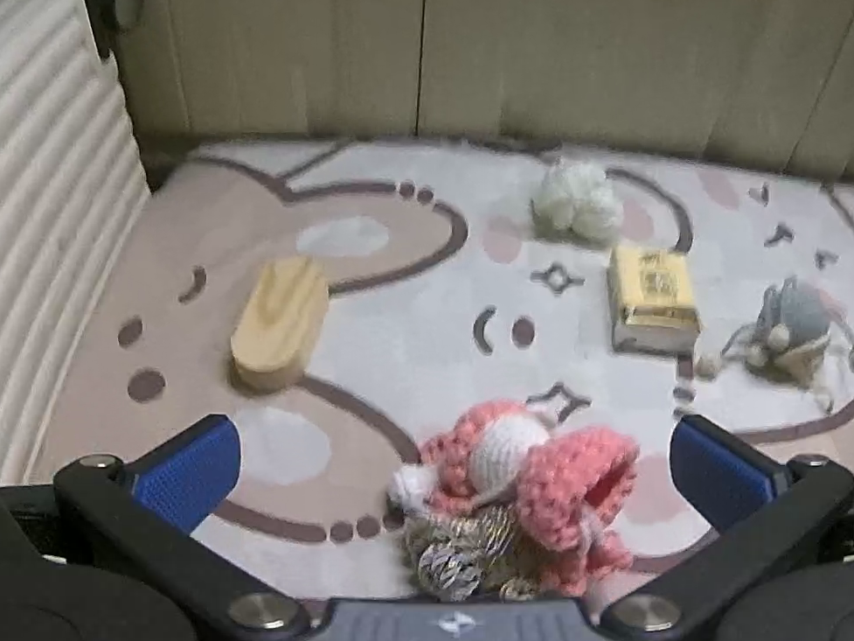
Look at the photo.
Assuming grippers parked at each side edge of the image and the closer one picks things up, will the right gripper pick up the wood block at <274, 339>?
no
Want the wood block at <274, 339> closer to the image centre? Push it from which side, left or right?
left
